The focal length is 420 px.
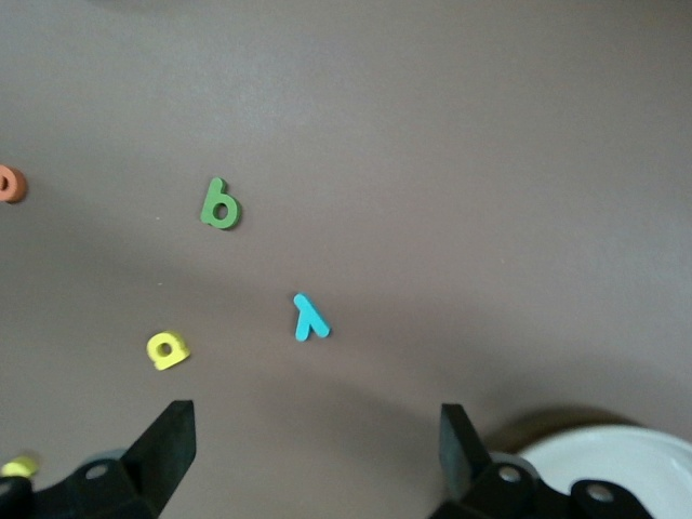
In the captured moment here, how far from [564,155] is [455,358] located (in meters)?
0.157

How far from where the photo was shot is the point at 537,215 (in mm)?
284

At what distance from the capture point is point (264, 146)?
28.9 centimetres

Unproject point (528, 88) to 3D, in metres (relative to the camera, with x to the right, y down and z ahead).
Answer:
(0.119, -0.115, 0.275)

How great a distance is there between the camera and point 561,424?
0.976 feet

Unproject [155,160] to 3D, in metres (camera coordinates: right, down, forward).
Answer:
(-0.137, -0.071, 0.295)

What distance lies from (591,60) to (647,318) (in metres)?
0.178

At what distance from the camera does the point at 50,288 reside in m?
0.309

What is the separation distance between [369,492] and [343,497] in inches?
0.80

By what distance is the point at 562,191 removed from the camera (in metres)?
0.281

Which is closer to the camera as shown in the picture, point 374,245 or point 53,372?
point 374,245

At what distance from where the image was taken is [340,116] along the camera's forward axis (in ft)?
0.932

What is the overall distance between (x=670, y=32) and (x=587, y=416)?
262 millimetres

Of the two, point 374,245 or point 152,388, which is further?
point 152,388

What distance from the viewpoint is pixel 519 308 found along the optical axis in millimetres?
291

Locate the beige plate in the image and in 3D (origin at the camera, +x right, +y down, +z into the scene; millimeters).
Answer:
[606,449], at (180, 132, 290)

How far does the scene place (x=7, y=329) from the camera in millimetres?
315
